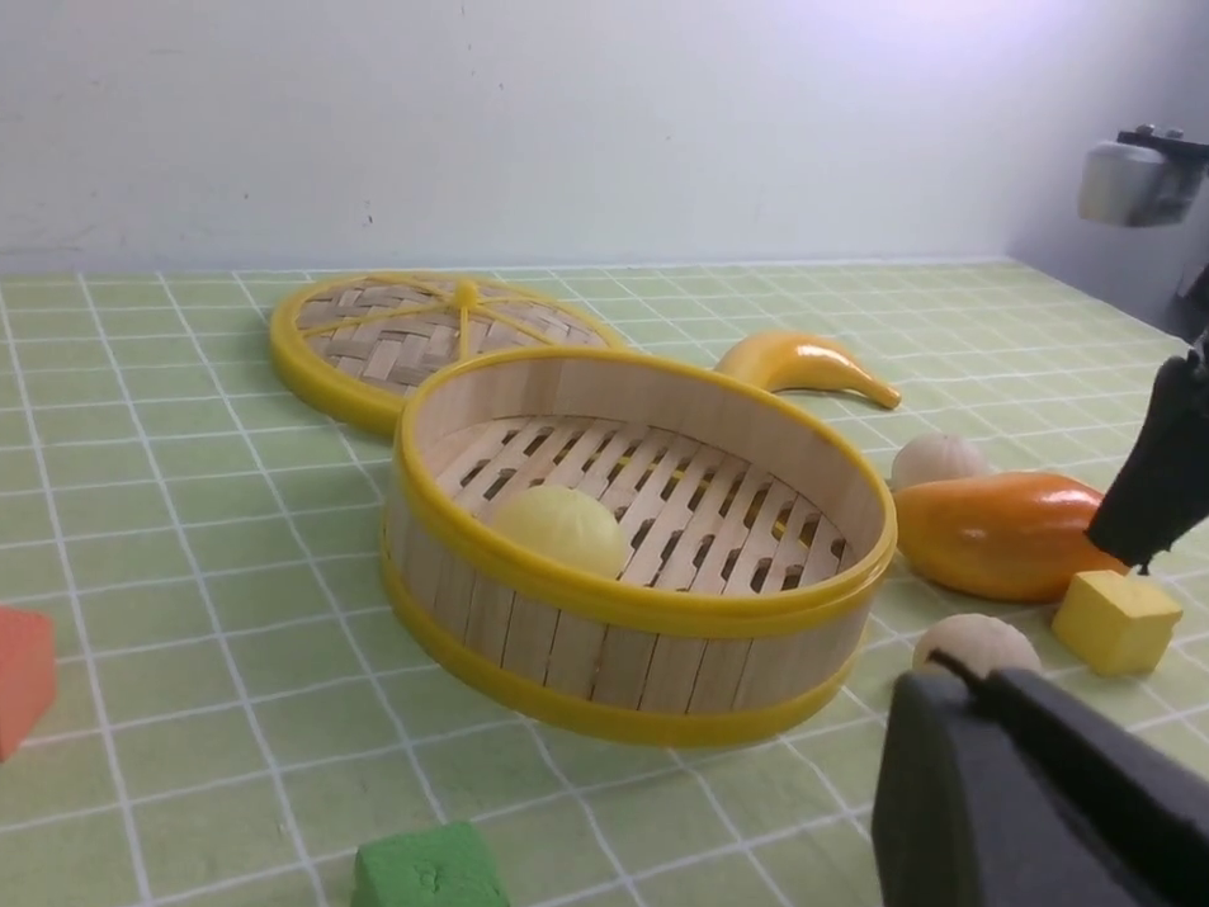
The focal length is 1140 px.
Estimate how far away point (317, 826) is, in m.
0.369
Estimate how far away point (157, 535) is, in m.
0.495
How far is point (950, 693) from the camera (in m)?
0.108
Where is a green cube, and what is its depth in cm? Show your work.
Pixel: (426, 870)
Opposite edges: (355, 867), (495, 867)
Apparent span = 495 − 355 = 140 px
Actual span ≈ 3.9 cm
Distance = focal length × actual span ÷ apparent span = 1140 × 3.9 ÷ 140 = 31.8 cm
